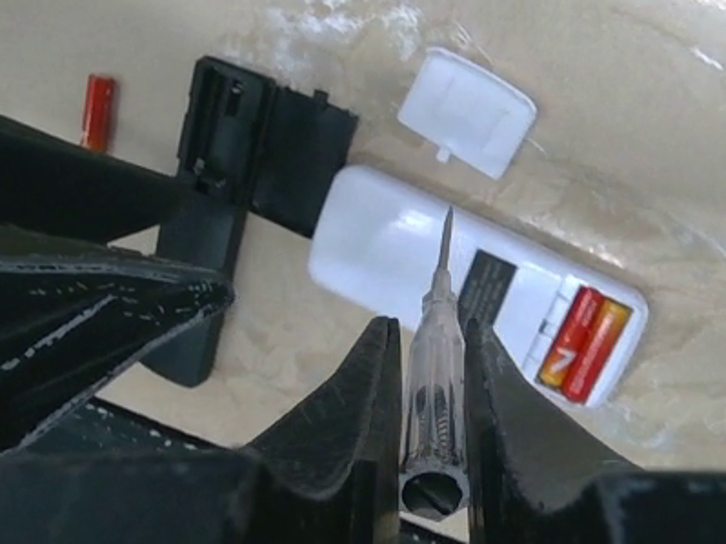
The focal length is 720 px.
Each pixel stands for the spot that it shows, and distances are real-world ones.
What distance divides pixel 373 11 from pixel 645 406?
19.1 cm

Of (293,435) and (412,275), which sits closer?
(293,435)

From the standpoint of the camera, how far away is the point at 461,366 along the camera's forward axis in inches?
5.61

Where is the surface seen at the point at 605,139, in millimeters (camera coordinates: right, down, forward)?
(91, -50, 259)

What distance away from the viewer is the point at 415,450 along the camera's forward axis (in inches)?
4.63

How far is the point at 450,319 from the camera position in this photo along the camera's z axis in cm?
16.8

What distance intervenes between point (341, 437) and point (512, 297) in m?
0.19

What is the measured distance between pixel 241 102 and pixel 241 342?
0.11 metres

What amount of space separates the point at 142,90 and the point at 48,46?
0.06m

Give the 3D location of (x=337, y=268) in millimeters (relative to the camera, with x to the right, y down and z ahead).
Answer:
(-10, -2, 297)

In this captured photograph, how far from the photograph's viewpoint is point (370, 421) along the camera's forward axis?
9.2 cm

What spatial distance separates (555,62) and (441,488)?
192 mm

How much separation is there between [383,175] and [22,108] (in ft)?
0.63

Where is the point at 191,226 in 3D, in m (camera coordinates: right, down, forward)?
(-0.075, -0.020, 0.327)

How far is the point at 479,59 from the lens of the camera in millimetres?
270

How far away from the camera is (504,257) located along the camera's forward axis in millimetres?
267

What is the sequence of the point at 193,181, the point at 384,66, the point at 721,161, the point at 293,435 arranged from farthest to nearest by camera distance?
1. the point at 193,181
2. the point at 384,66
3. the point at 721,161
4. the point at 293,435

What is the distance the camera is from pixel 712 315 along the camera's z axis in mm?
259

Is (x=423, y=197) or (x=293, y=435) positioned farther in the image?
(x=423, y=197)

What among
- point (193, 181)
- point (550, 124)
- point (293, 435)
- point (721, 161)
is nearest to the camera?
point (293, 435)

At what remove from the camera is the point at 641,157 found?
255 mm

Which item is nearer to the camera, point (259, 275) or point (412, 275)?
point (412, 275)

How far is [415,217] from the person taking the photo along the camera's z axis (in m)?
0.28
